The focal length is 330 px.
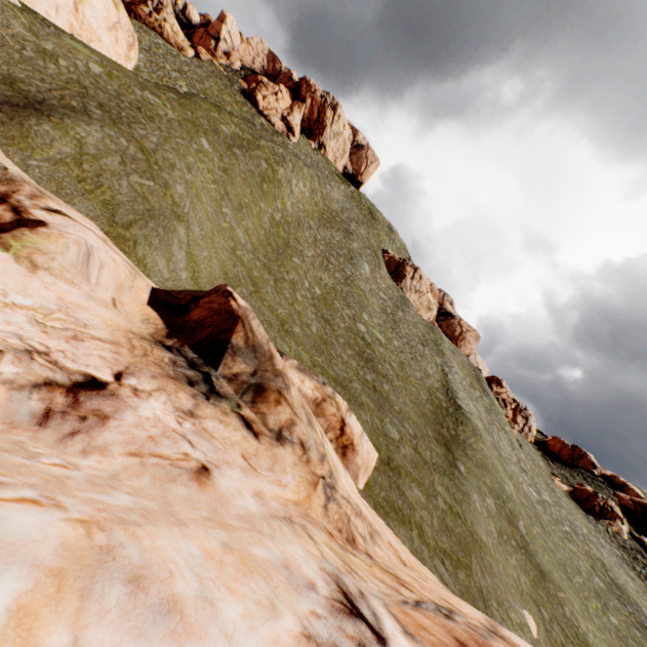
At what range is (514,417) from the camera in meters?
55.7

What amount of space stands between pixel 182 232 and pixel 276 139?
50.9m

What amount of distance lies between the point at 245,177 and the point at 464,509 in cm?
2909

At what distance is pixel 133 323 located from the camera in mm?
10136

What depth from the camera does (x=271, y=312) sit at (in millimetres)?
21303

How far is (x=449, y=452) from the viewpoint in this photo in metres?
23.5

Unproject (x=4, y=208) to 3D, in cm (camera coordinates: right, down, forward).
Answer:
(-798, -288, 819)

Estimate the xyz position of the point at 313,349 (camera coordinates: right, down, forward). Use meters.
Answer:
(-0.71, 1.73, 22.39)

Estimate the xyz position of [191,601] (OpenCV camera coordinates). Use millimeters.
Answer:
(-944, 1978, 2341)

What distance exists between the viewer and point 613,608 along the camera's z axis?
80.2ft

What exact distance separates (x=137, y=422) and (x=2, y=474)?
9.55 ft

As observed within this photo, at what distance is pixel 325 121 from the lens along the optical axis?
2740 inches

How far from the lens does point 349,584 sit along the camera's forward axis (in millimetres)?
4756

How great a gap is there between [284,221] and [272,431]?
27.4m

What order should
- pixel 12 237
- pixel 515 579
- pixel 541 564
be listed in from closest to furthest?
pixel 12 237
pixel 515 579
pixel 541 564

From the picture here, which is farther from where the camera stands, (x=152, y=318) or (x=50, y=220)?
(x=152, y=318)

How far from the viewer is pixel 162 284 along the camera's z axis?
1362cm

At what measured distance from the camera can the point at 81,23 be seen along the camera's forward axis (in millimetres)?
21513

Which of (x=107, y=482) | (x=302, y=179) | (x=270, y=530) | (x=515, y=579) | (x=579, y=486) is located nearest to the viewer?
(x=107, y=482)

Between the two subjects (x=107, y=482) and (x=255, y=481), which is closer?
(x=107, y=482)

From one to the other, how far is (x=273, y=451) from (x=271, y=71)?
8477cm

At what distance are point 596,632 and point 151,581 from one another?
29239 mm

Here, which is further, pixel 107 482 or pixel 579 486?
pixel 579 486
